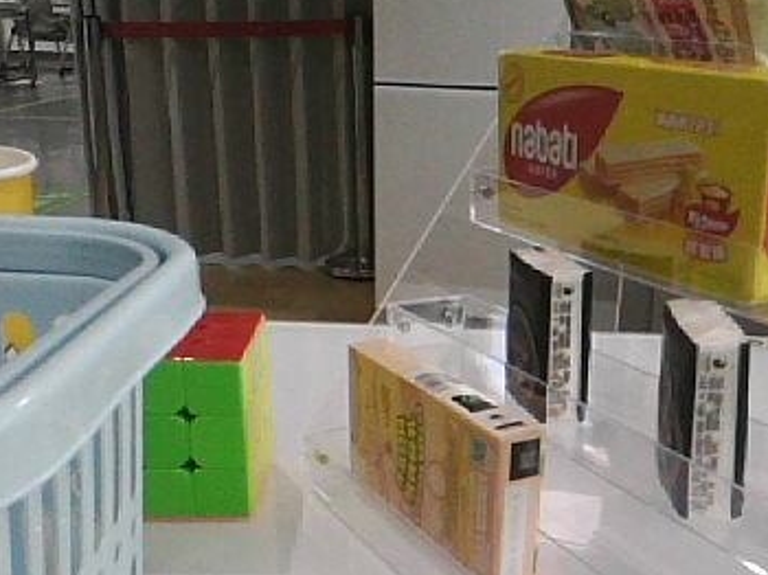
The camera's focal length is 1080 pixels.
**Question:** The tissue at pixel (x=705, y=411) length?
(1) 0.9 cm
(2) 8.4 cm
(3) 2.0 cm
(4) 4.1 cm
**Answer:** 2

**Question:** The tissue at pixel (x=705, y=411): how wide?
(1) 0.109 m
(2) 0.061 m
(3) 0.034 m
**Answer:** 3

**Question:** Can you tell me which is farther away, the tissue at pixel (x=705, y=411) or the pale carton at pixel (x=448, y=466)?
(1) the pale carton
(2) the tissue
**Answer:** 1

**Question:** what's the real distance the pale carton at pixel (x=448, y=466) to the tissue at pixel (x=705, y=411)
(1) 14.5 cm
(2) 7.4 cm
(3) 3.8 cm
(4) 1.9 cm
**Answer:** 1

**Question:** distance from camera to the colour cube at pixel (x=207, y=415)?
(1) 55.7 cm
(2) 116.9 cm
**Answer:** 1

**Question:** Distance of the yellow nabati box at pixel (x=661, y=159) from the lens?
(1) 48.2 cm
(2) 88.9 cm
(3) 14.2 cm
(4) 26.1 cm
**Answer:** 1

